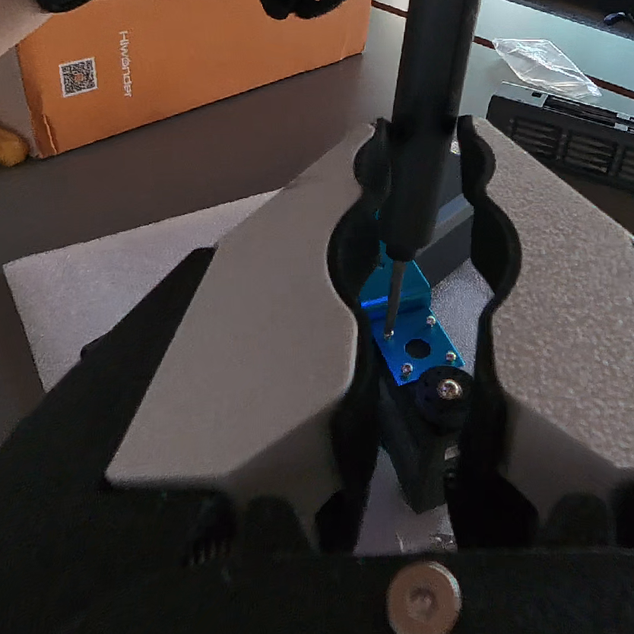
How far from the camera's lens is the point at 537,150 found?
14.70 inches

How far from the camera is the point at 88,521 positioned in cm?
7.1

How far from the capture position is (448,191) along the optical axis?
11.28 inches

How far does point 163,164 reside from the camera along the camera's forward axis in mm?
365

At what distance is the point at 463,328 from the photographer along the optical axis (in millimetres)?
271

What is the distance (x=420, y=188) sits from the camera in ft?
0.489

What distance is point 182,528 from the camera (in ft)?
0.226

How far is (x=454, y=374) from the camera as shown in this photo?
0.616ft
